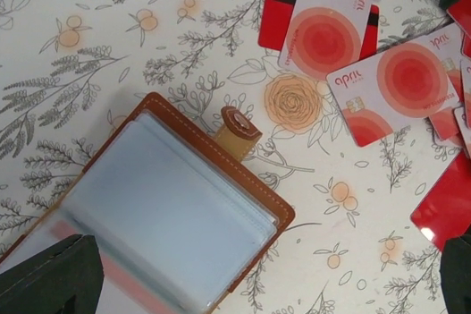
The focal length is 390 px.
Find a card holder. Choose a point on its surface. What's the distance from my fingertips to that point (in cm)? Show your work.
Where the fingertips would meet: pixel (272, 257), depth ≈ 9.5 cm
Card holder: pixel (171, 216), depth ≈ 20.1 cm
Forward = object depth - fingertip depth = 20.1 - 9.5 = 10.6 cm
Right of the fingertips ≈ -5.1 cm
Down from the fingertips ≈ 1.8 cm
Total distance = √(forward² + right² + down²) = √(10.6² + (-5.1)² + 1.8²) = 11.9 cm
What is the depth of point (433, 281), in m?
0.248
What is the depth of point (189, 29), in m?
0.249
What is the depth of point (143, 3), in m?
0.246
